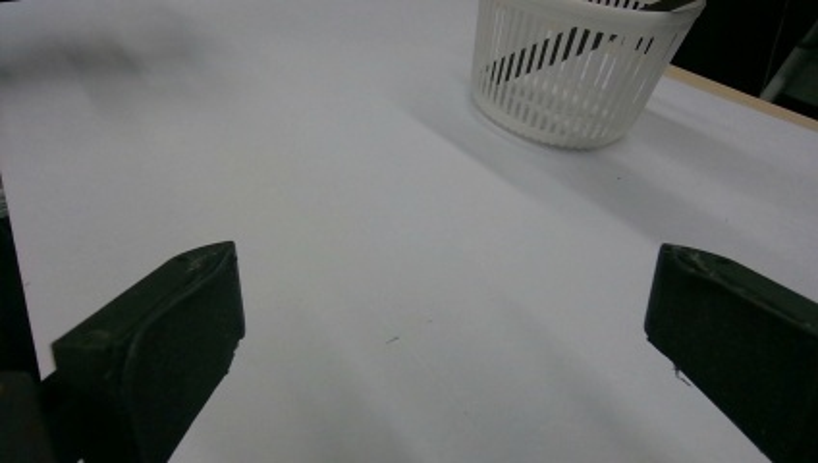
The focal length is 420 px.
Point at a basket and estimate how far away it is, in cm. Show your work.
Pixel: (572, 54)
Endpoints: (473, 74), (660, 74)
Span in pixels = 660 - 473 = 187 px
Actual span ~ 12.2 cm
Distance from the camera = focal length * actual span / span in pixels = 420 * 12.2 / 187 = 27.4 cm
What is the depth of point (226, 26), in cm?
42.3
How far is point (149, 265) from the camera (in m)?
0.201
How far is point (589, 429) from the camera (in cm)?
15.8
